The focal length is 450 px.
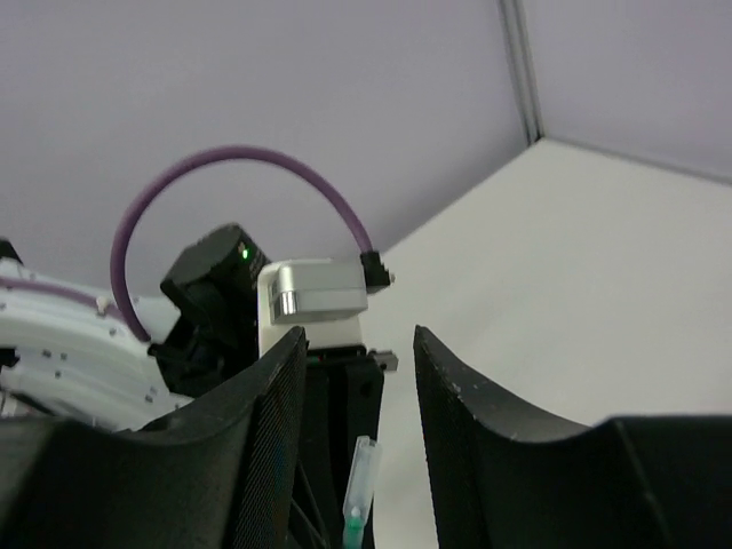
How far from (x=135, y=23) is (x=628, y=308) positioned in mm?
714

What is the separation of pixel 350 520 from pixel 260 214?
59.7 centimetres

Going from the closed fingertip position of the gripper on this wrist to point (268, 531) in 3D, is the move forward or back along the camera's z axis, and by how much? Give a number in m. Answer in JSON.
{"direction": "back", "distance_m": 0.060}

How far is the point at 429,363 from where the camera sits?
0.112 metres

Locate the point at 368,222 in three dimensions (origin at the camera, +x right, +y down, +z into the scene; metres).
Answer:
(0.009, -0.101, 0.854)

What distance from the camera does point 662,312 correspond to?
0.526 m

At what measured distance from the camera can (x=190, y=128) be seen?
641 mm

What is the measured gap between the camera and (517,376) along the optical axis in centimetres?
54.5

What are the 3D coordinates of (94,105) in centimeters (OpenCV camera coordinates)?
(-35.1, -22.1, 57.6)

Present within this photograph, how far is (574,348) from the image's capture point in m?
0.540

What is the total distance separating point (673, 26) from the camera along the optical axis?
58.4 cm

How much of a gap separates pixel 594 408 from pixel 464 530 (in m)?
0.478

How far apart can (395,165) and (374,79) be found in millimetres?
155

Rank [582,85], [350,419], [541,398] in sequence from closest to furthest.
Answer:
[350,419] → [541,398] → [582,85]

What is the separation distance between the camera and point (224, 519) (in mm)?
66

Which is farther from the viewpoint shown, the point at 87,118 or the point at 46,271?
the point at 46,271

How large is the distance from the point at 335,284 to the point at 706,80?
2.162 feet

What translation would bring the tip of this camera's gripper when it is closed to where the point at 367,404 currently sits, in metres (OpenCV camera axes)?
(0.004, 0.047, 0.087)

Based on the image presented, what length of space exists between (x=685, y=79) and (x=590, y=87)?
0.518 feet

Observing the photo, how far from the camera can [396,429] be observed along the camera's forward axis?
56.0 centimetres

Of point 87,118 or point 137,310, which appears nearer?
point 137,310

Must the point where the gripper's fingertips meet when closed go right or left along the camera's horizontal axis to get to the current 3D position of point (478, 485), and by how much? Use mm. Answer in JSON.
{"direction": "right", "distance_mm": 19}

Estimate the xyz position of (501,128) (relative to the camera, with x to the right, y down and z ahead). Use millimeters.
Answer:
(279, -298, 904)

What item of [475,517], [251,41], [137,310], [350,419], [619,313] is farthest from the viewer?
[251,41]

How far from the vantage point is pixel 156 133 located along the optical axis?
0.624 metres

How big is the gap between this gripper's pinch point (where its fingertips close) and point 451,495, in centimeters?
7.0

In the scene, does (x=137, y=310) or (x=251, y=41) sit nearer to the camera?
(x=137, y=310)
